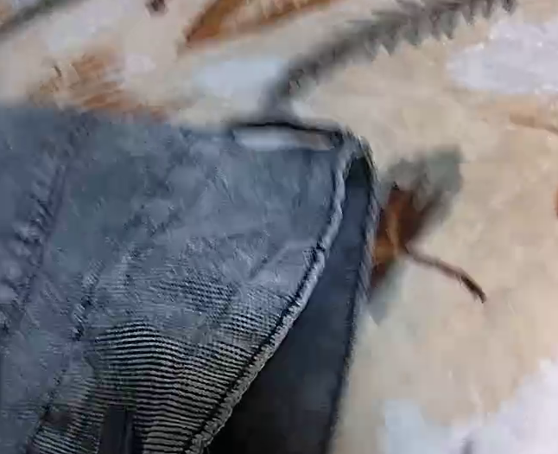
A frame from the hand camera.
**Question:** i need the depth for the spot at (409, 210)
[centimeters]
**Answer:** It's roughly 22.3 cm from the lens.

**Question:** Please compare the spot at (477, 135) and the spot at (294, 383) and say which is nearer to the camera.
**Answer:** The nearer one is the spot at (294, 383).

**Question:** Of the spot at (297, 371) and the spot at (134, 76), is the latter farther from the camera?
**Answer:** Yes

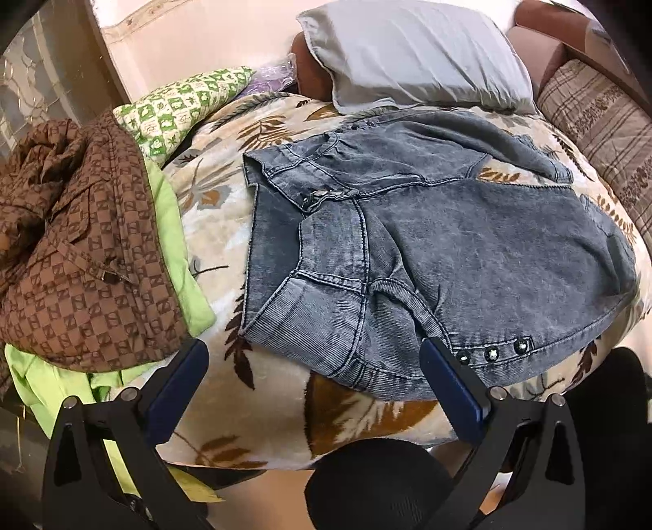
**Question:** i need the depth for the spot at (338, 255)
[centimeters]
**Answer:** It's roughly 21.5 cm from the lens.

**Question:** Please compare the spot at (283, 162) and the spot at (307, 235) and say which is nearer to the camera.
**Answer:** The nearer one is the spot at (307, 235).

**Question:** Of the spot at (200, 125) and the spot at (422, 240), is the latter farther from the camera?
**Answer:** No

